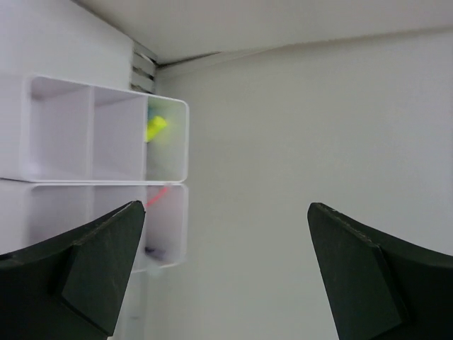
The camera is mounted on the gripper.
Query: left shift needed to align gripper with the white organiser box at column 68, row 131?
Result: Yes
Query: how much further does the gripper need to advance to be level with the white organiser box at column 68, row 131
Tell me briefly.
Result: It's 12.7 centimetres.
